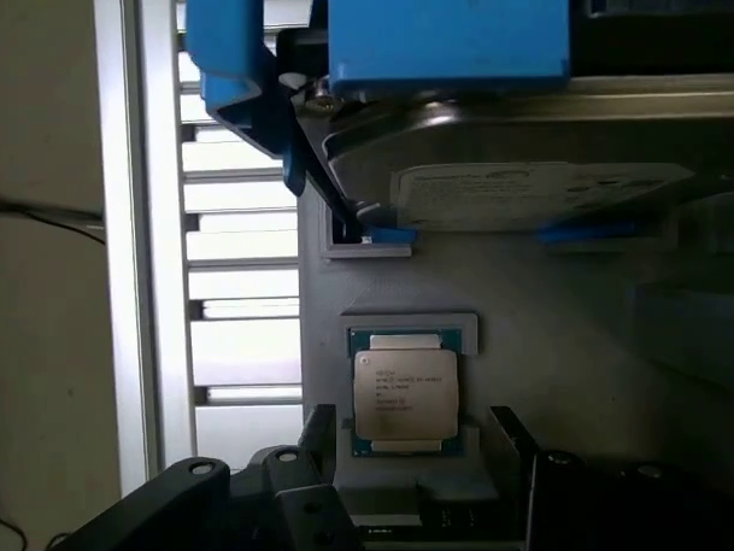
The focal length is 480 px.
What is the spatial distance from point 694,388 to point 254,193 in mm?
210

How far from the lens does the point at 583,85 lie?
56mm

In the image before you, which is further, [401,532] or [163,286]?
[163,286]

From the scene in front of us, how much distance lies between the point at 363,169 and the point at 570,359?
15.7 cm

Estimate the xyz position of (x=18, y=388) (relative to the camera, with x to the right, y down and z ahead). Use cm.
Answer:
(-80.7, 26.3, 109.4)

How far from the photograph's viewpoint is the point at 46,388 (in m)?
1.089

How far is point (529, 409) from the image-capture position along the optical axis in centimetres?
20.3

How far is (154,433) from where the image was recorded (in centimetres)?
21.9

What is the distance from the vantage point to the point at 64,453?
109.1 centimetres

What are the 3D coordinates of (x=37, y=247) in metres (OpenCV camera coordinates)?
(-0.747, -0.063, 1.078)

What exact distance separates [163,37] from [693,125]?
0.721 feet

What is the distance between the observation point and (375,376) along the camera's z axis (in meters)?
0.191

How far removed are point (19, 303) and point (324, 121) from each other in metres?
1.291

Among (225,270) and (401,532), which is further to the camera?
(225,270)

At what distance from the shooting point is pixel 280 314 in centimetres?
21.5

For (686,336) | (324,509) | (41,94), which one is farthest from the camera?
(41,94)

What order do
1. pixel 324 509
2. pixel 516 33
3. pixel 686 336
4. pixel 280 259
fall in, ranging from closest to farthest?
pixel 516 33, pixel 324 509, pixel 686 336, pixel 280 259

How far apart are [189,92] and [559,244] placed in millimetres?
175

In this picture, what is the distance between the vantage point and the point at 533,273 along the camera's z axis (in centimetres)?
20.2

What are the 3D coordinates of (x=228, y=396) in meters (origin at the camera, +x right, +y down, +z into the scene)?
(-0.064, 0.056, 0.219)

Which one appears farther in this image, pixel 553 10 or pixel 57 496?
pixel 57 496

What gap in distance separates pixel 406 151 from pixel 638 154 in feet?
0.126

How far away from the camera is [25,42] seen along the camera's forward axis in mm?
1061
